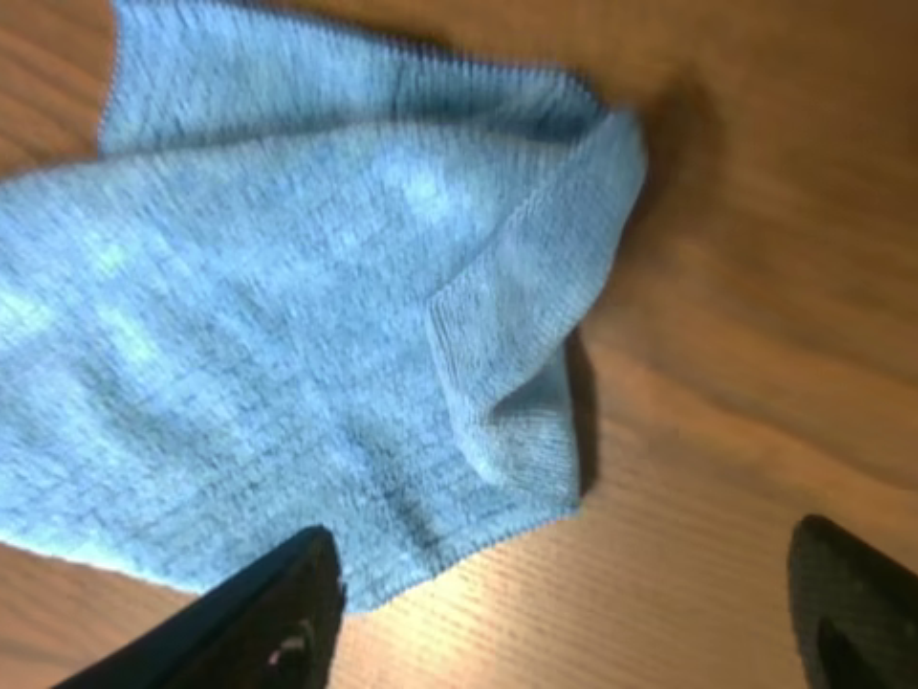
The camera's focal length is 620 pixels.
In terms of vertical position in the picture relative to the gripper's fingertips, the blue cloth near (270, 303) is further up.
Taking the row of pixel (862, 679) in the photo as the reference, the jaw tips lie above it.
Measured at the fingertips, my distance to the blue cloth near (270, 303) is 151 millimeters.
